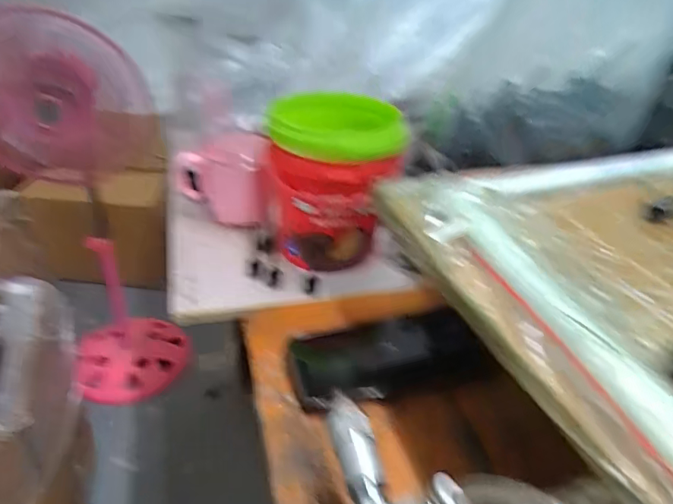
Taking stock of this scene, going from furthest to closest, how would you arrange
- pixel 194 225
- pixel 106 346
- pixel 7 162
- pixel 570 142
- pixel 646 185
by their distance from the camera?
pixel 106 346 > pixel 7 162 > pixel 194 225 > pixel 570 142 > pixel 646 185

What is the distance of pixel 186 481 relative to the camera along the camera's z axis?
1166 millimetres

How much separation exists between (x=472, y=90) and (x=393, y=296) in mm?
225

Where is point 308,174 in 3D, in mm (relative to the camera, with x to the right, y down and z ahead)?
(-25, -70, 464)

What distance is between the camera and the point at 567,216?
0.354m

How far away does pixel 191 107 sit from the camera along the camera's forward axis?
28.82 inches

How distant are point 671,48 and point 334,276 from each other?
1.335ft

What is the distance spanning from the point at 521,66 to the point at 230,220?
0.362 m

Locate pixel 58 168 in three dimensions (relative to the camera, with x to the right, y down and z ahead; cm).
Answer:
(-58.8, -17.7, 107.7)

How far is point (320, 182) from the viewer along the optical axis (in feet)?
1.537

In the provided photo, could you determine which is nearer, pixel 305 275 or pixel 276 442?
pixel 276 442

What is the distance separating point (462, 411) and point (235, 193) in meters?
0.334

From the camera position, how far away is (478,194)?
35.1 centimetres

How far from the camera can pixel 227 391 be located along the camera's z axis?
4.353 ft

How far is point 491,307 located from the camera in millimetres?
276

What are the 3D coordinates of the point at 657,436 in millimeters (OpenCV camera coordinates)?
(122, 70, 193)

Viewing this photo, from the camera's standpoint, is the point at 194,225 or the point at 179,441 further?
the point at 179,441

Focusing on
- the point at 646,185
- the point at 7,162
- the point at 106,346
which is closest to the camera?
the point at 646,185

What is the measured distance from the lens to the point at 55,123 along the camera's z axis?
0.963 meters

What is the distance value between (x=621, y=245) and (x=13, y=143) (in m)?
1.201

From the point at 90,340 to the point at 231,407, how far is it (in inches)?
16.55

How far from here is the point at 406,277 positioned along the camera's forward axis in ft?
1.731

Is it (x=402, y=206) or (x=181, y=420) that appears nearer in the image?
(x=402, y=206)
